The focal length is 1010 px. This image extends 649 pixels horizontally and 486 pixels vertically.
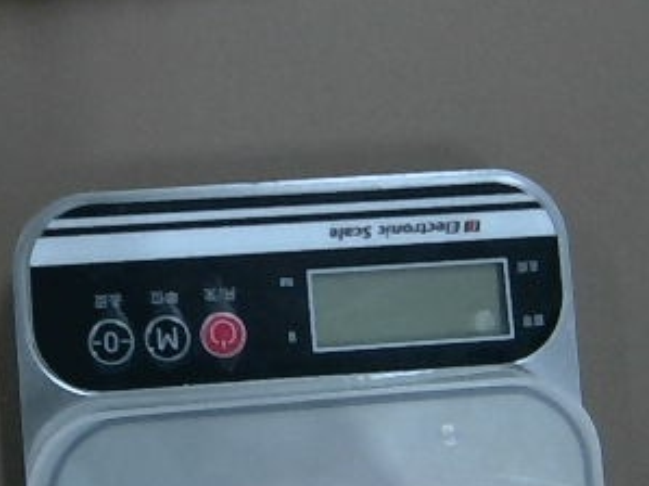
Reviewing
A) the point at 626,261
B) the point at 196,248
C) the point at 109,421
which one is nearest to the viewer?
the point at 109,421

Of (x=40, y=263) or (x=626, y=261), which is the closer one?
(x=40, y=263)

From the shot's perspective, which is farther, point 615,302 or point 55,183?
point 615,302

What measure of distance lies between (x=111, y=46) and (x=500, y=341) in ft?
0.446

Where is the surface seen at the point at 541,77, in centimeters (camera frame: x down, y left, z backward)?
(-5.0, -6.4, -31.2)

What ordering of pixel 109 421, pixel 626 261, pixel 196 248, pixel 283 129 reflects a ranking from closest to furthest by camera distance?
pixel 109 421, pixel 196 248, pixel 283 129, pixel 626 261

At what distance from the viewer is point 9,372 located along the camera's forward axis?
271 mm

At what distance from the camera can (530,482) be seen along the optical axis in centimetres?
26.4

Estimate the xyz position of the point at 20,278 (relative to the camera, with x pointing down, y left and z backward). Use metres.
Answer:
(0.009, 0.078, -0.254)

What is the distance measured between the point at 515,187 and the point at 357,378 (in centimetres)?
7.0

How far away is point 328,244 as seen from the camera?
0.891 feet

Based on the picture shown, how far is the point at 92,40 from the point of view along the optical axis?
0.283 meters

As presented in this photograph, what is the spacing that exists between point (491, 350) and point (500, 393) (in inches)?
0.74

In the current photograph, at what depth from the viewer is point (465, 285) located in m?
0.280

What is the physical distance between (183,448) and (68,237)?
0.062 metres

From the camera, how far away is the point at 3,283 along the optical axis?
0.892 ft

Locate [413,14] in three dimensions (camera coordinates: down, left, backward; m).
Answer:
(-0.068, -0.026, -0.304)

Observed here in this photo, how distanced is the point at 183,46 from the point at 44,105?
43 millimetres

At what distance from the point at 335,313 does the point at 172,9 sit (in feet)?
0.326

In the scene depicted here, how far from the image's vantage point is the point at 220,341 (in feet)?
0.863

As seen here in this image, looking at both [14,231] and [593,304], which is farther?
[593,304]

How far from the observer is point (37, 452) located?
0.242 m

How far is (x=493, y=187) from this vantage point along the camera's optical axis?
0.284 meters
